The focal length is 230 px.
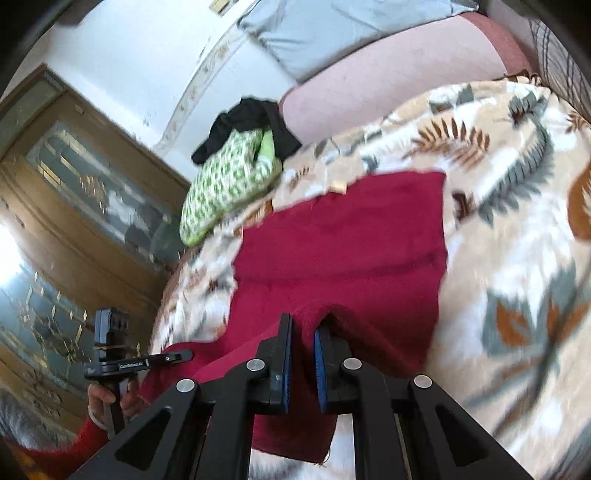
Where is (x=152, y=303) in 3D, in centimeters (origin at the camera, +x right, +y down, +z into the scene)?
(-81.9, 23.2, 109.2)

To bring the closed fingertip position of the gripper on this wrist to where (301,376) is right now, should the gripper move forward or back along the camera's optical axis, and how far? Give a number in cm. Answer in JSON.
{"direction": "back", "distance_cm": 1.9}

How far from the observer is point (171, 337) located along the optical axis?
1.876 ft

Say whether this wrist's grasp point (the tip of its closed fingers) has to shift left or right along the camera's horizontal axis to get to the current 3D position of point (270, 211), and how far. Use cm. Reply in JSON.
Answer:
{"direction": "left", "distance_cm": 7.0}

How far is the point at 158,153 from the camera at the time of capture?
110.6 cm

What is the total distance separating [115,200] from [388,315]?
140.6 cm

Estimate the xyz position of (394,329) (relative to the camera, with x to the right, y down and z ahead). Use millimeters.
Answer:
(94, 65, 199)

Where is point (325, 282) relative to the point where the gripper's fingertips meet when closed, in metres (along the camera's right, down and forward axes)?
(0.036, -0.010, 0.172)

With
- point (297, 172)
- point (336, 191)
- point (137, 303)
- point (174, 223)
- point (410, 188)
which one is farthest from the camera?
point (174, 223)

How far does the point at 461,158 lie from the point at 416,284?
8.69 inches

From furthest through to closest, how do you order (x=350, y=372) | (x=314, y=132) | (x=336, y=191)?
(x=314, y=132) > (x=336, y=191) > (x=350, y=372)

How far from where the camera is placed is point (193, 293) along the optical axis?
60.1cm

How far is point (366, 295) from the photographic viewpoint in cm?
24.5

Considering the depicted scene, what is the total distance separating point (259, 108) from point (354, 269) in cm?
62.4

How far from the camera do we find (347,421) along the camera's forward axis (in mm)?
178

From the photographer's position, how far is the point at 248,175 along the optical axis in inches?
23.43

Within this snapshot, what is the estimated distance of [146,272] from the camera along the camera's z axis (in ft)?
3.57

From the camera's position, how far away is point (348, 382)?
0.232ft

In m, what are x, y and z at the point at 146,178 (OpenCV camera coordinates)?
(-0.898, -0.497, 1.074)

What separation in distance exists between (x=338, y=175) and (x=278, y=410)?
1.478ft

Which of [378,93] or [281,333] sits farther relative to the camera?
[378,93]

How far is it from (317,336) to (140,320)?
1321mm

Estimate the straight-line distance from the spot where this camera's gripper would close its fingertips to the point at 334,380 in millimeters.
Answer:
60

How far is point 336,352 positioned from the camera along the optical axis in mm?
85

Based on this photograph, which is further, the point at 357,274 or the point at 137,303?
the point at 137,303

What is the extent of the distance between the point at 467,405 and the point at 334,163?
1.524 feet

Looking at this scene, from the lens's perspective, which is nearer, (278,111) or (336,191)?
(336,191)
